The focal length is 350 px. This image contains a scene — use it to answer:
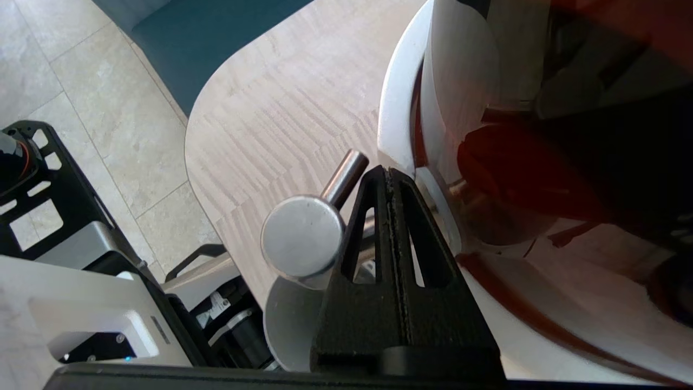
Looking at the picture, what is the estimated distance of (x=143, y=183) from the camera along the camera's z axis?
1352mm

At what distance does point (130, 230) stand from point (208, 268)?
57.7 cm

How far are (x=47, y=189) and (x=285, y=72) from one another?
0.383m

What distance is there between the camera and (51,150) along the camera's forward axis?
51.4 cm

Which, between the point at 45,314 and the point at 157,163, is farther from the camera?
the point at 157,163

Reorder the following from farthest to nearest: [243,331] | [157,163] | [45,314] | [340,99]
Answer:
1. [157,163]
2. [243,331]
3. [340,99]
4. [45,314]

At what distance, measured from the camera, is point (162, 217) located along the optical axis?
4.242 feet

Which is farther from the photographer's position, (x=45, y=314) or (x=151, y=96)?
(x=151, y=96)

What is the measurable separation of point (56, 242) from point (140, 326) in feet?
0.620

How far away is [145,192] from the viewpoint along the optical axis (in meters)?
1.341

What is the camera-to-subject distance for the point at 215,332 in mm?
931

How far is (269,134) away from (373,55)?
0.155m

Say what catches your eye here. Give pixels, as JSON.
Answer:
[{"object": "cup", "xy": [289, 320]}]

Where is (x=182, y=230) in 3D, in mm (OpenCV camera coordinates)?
(-599, 129, 1261)

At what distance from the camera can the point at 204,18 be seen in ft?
3.104

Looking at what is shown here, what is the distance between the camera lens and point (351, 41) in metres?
0.428

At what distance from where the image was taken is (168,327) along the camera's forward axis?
427 mm

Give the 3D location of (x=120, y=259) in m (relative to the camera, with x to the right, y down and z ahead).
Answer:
(-0.295, 0.085, 0.451)
